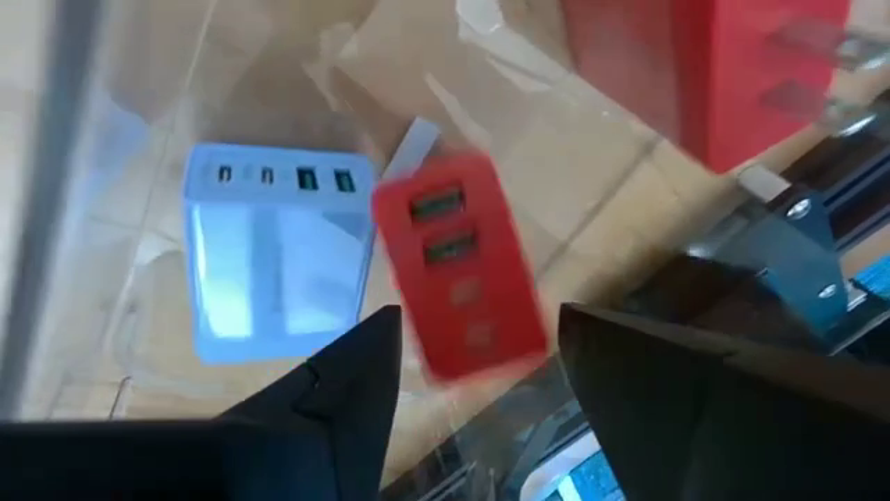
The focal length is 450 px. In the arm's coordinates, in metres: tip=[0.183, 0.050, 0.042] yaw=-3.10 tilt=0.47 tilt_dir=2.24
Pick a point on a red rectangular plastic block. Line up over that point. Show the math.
Red rectangular plastic block: pixel (442, 217)
Where the gripper would land: (486, 325)
Gap right in the picture ≈ -0.007 m
Gap up in the picture ≈ 0.024 m
Picture right, in the arm's axes = (cos(yaw), sin(yaw)) = (cos(-3.10), sin(-3.10)) = (-0.999, -0.042)
Picture up, in the arm's axes = (-sin(yaw), cos(yaw)) = (0.042, -0.999)
Move = gap right × picture right + gap up × picture up = -0.007 × (-0.999, -0.042) + 0.024 × (0.042, -0.999) = (0.008, -0.024) m
Target = tip + move = (0.183, 0.050) + (0.008, -0.024) = (0.191, 0.026) m
Length of the move = √(0.008² + (-0.024)²) = 0.025 m
Lined up before the move (within 0.02 m)? 0.025 ≥ 0.02, so no
